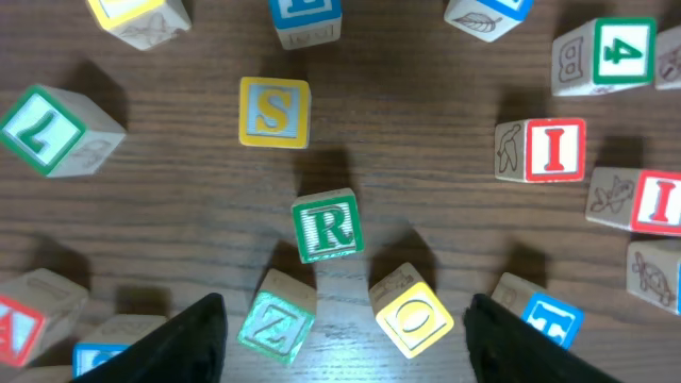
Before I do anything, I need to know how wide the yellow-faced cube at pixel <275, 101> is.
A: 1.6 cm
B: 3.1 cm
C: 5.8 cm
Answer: B
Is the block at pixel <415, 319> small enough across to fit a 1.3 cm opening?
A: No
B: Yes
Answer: A
